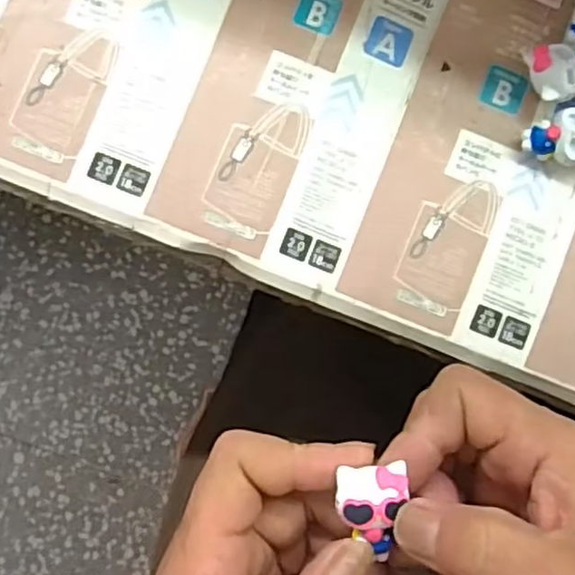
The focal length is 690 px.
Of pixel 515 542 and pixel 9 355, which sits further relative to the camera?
pixel 9 355

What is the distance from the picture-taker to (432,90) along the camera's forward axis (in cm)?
32.6

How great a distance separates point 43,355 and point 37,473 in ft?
0.565

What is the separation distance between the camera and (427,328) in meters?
0.318

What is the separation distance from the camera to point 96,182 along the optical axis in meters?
0.326

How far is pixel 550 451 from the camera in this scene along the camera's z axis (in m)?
0.230

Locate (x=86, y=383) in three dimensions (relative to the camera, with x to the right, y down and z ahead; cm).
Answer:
(-29.6, 14.2, 104.5)

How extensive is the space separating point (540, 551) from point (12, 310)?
976 mm

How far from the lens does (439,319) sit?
0.319m

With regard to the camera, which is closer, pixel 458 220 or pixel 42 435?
pixel 458 220

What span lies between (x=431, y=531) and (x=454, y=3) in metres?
0.243

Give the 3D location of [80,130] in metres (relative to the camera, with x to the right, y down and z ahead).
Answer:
(-0.095, -0.073, 0.327)

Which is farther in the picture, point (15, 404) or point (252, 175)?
point (15, 404)

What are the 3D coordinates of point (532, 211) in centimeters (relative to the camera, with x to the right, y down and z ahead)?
(11.7, -3.6, 32.2)

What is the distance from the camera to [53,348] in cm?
104.6

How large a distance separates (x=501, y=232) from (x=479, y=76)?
0.076 m

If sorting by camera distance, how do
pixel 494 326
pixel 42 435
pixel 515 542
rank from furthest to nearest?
pixel 42 435 > pixel 494 326 > pixel 515 542

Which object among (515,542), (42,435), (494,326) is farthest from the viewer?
(42,435)

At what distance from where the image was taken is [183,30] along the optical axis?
0.329 meters

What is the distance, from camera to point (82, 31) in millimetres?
330

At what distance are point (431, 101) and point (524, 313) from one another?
0.110m

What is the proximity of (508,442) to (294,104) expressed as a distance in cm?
17.9

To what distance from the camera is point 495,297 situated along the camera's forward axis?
0.319 meters
